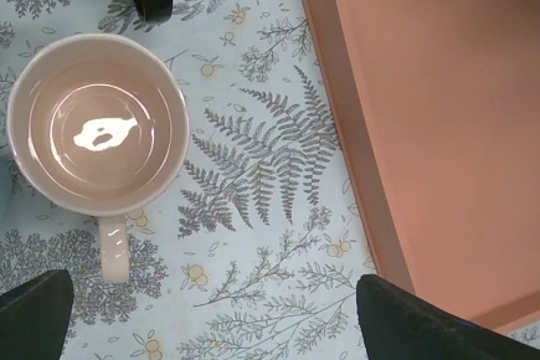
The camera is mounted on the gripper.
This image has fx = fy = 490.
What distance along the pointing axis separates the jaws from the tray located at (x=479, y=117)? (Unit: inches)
~8.4 in
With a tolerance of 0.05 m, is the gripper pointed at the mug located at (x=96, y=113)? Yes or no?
No
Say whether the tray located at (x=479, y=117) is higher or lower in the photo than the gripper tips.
Higher
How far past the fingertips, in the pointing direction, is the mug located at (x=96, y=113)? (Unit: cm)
~13.0 cm
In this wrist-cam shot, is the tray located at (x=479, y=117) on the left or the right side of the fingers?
Right
